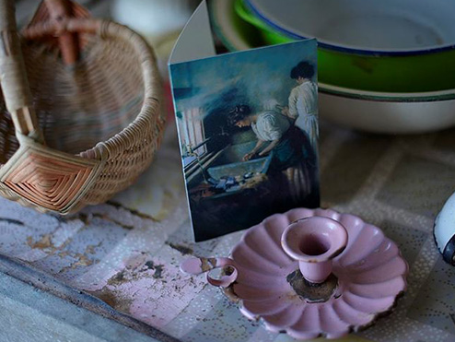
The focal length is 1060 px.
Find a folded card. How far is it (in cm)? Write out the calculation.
Location: (244, 129)
Opposite edges: (204, 2), (253, 223)
Size in the image = √((253 - 204)² + (223 - 2)²) = 226 px
Actual size ≈ 18.4 cm
Distance = focal length × actual size / size in the image = 1060 × 18.4 / 226 = 86.3 cm
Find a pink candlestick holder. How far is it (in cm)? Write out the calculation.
Location: (309, 273)
Opposite edges: (180, 267), (405, 275)
Size in the image = √((405 - 180)² + (275 - 267)²) = 225 px
Actual size ≈ 17.4 cm
Distance = focal length × actual size / size in the image = 1060 × 17.4 / 225 = 82.0 cm
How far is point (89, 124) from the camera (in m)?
1.027
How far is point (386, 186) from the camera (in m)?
0.935
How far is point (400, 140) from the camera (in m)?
0.987
